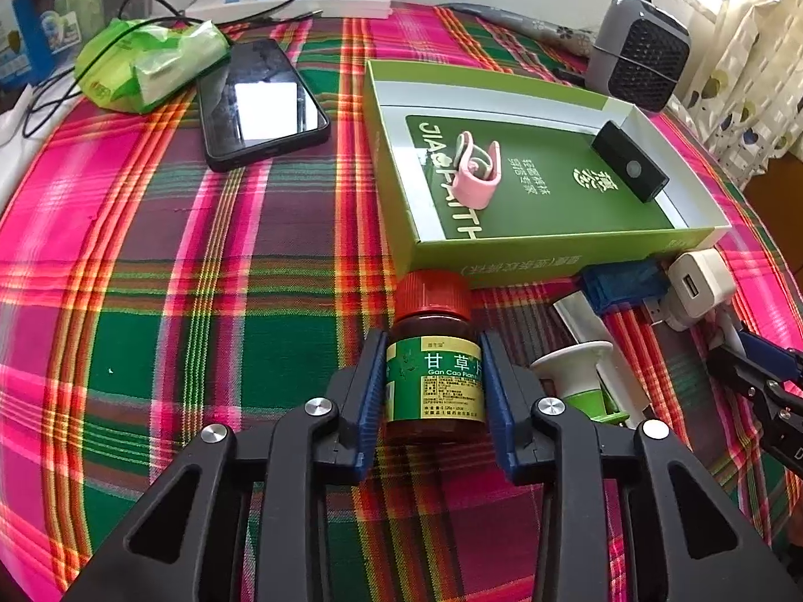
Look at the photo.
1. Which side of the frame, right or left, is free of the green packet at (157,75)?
Right.
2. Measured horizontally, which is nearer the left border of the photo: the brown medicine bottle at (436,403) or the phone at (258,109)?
The phone.
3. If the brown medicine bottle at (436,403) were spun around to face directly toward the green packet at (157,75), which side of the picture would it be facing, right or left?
Left.
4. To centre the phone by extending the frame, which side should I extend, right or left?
Left.
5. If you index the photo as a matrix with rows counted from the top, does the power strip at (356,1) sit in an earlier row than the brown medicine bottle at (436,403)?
Yes.
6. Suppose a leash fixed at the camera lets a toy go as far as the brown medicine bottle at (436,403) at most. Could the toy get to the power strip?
No.
